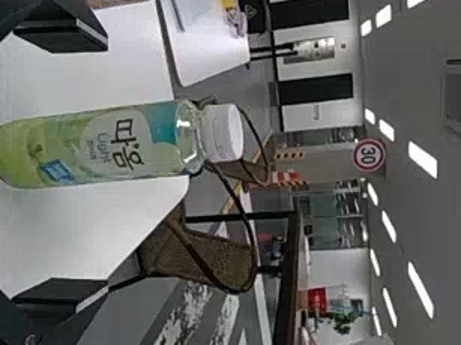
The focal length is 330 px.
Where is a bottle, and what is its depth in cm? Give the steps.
Location: (93, 146)
Edges: (114, 109), (120, 179)
Size in pixels = √((120 − 114)² + (179 − 109)²) = 70 px
Real size ≈ 4.9 cm
Distance from the camera = focal length × real size / size in pixels = 330 × 4.9 / 70 = 23.1 cm
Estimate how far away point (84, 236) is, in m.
0.34
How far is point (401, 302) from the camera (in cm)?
693.8
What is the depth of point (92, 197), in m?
0.35
